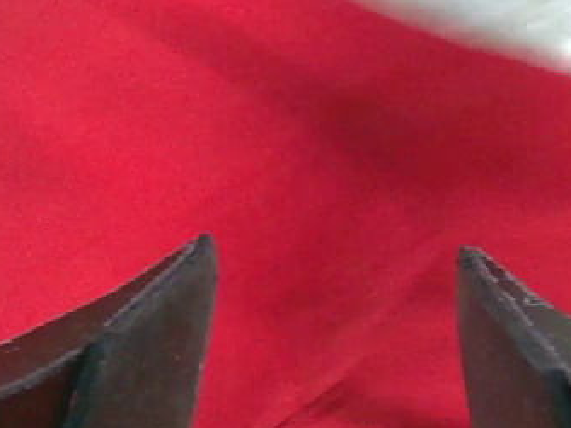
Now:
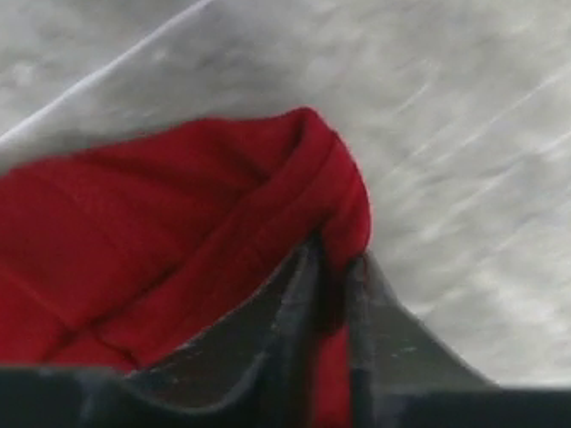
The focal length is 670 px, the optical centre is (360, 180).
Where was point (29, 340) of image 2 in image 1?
out of view
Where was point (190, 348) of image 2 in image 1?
on the gripper
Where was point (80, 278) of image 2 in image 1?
out of view
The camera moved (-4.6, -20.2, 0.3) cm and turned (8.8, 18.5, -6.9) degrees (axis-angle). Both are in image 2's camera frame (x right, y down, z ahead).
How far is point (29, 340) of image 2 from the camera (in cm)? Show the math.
Same point in image 1: out of view, so can't triangulate
Estimated depth ≈ 14.3 cm
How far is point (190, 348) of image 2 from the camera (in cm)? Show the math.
Same point in image 1: it moves with the camera, so can't triangulate
Estimated depth ≈ 8.7 cm
